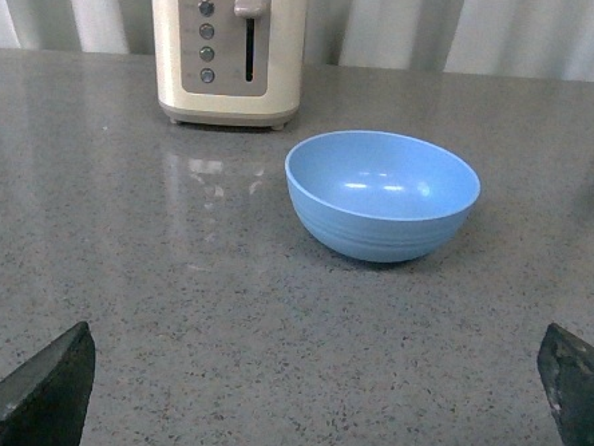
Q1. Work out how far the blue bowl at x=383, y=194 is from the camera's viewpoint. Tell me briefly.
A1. Depth: 44.4 cm.

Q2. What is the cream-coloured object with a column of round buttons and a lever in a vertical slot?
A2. A toaster

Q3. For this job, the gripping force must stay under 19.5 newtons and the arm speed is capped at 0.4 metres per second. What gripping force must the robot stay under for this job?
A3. The gripping force must stay under 19.5 newtons.

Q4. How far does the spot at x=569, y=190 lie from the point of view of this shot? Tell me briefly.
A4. Approximately 49.6 cm.

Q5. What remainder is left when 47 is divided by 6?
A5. The remainder is 5.

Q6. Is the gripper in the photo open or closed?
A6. Open

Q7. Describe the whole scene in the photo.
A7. A light blue bowl sits on a speckled grey surface, with a cream-coloured toaster partly in view behind it. Dark gripper fingers show at the lower left and right edges, and a pale backdrop runs along the top.

